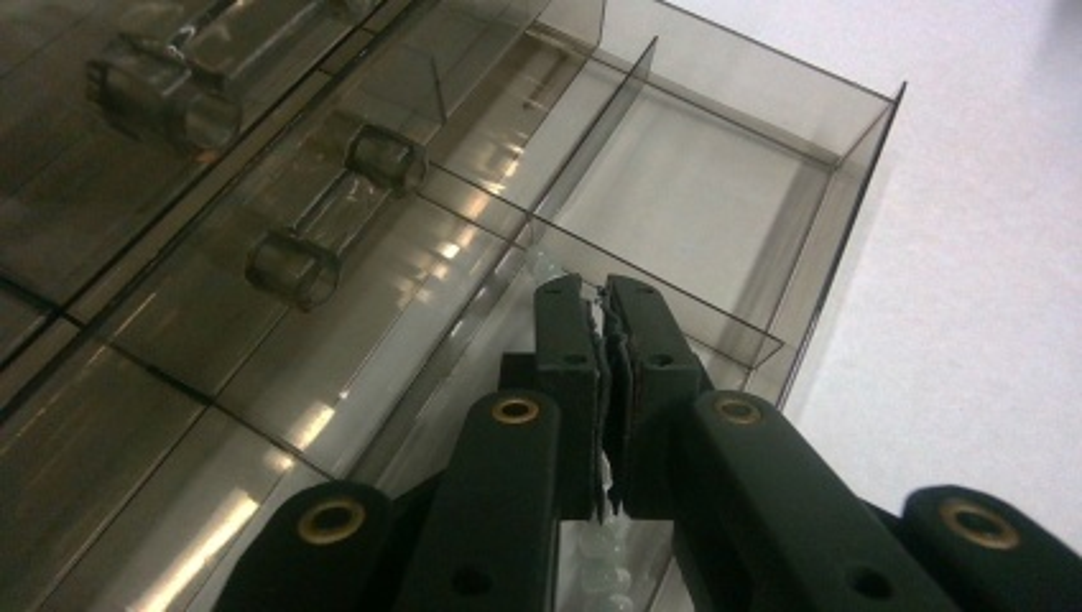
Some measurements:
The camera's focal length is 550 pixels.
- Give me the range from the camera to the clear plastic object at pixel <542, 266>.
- Estimated at 0.145 m.
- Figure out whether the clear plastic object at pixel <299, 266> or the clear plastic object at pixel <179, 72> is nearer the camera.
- Should be the clear plastic object at pixel <179, 72>.
